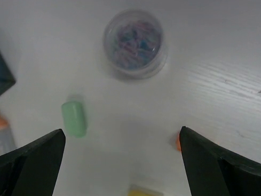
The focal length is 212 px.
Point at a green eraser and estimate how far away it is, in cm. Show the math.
Location: (74, 118)
Edge pixels: (70, 101), (78, 137)
Span in the image = sqrt((78 - 70)^2 + (137 - 101)^2) = 37 px
Real span ≈ 4.5 cm
Depth = focal length * real span / span in the image = 212 * 4.5 / 37 = 25.8 cm
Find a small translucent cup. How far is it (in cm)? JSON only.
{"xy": [134, 43], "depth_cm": 20.1}
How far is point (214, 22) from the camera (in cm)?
22.9
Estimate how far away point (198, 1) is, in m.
0.233
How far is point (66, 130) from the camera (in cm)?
26.8
